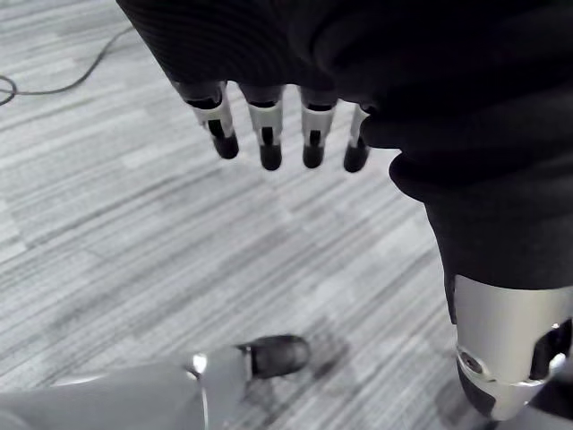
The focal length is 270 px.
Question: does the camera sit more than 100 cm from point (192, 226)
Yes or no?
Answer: no

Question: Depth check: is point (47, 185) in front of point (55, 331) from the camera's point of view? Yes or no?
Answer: no

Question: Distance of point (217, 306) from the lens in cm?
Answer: The depth at point (217, 306) is 52.5 cm.

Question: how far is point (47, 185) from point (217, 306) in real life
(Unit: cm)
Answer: The direct distance between point (217, 306) and point (47, 185) works out to 42.5 cm.

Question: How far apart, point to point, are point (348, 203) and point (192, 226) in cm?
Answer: Point (348, 203) and point (192, 226) sit about 36.5 cm from each other.

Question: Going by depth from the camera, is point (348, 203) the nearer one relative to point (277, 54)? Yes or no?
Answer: no

